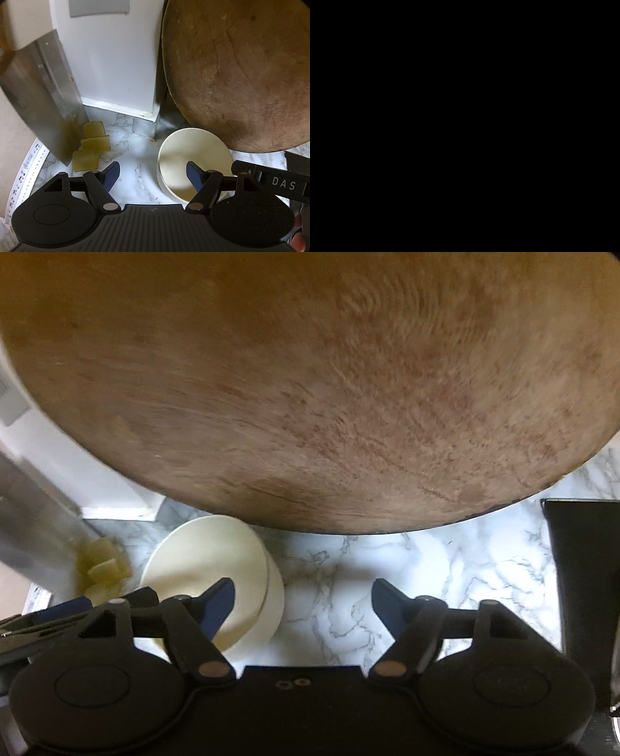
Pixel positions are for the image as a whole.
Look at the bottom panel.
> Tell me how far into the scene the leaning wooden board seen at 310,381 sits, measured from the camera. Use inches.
Roughly 4.8 inches from the viewpoint.
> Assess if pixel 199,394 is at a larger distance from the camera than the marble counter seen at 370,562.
no
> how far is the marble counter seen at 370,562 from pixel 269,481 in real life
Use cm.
They're about 10.6 centimetres apart.
